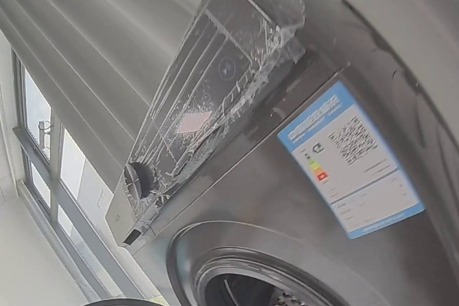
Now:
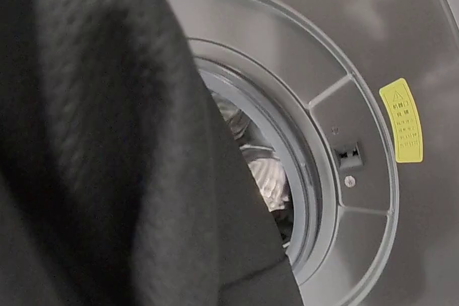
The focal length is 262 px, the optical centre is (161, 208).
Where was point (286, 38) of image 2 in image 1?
[340, 276]
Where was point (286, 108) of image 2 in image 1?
out of view
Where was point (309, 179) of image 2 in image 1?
out of view
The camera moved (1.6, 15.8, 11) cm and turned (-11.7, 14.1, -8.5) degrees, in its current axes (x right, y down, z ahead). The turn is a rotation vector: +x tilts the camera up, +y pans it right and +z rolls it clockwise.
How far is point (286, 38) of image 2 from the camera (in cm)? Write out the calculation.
Same point in image 1: (340, 276)
Lens distortion: too large to triangulate
Estimated depth: about 15.5 cm
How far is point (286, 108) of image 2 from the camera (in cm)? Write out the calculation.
Same point in image 1: out of view, so can't triangulate
Estimated depth: about 18.9 cm
